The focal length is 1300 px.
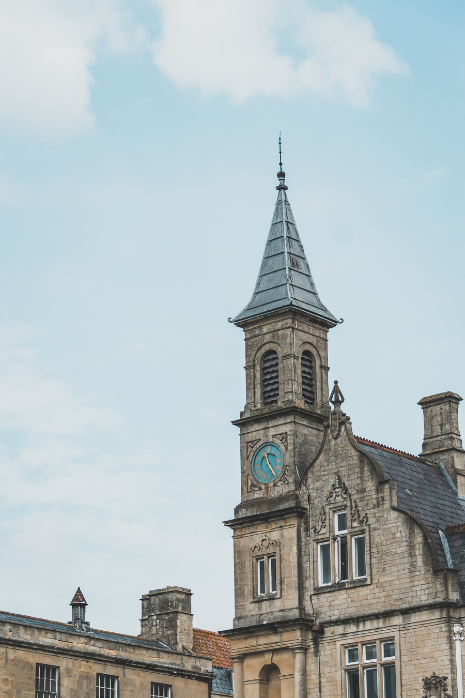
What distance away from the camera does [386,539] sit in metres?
48.0

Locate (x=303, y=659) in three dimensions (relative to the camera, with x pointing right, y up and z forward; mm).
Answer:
(2677, -11795, 49156)

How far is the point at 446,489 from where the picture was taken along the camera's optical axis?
53188 millimetres

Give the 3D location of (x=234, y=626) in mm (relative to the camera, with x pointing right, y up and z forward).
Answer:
(92, -11022, 51500)

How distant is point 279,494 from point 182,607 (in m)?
13.0

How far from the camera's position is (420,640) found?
4603 centimetres

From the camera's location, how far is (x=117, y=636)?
58781 mm

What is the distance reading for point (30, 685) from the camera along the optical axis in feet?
170

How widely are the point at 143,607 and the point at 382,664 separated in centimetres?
1971

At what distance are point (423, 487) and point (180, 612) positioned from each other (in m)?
16.0

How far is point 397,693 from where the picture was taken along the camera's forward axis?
46094 millimetres

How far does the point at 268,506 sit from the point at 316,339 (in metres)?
7.47

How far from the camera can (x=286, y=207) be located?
188 ft

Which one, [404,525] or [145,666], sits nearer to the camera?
[404,525]

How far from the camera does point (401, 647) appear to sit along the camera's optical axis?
4647 cm

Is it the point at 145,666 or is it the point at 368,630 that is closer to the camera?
the point at 368,630

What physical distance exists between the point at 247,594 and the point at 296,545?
300cm

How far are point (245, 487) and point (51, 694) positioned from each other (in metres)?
11.5

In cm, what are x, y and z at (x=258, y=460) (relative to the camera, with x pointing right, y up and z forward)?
(104, -455, 5288)

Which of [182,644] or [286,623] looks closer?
[286,623]

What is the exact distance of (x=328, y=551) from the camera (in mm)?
49906
